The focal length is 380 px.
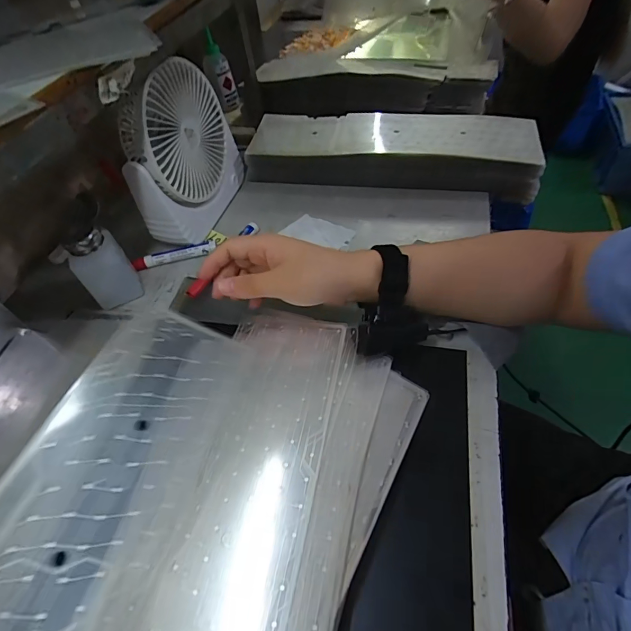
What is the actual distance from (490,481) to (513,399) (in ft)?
1.438

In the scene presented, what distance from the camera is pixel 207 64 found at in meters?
0.775

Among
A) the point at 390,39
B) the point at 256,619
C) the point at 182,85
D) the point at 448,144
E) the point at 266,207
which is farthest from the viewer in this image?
the point at 390,39

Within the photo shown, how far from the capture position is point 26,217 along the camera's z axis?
58.0 cm

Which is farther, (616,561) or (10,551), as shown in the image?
(616,561)

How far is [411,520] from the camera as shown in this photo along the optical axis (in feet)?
0.990

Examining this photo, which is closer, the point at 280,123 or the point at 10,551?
the point at 10,551

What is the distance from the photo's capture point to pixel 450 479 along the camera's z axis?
0.315 metres

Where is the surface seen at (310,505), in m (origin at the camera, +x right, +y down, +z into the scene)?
(-0.004, 0.139, 0.277)

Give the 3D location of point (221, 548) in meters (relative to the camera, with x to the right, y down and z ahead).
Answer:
(-0.065, 0.161, 0.263)

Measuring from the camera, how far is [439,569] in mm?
279

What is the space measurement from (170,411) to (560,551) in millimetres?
424

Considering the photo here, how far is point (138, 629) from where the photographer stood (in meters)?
0.240

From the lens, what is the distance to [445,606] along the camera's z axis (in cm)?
26.5

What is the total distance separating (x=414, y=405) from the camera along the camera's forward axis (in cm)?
34.4

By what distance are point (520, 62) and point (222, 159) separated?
65.0 cm

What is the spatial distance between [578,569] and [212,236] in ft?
1.928

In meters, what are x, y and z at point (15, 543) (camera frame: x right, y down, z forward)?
(-0.192, 0.146, 0.244)

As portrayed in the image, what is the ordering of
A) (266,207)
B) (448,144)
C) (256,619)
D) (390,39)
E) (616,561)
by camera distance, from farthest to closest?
(390,39), (266,207), (448,144), (616,561), (256,619)

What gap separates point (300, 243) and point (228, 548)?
0.249 metres

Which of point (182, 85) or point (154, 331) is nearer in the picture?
point (154, 331)

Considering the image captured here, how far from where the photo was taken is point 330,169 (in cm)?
57.5

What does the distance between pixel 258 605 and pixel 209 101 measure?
0.568 meters
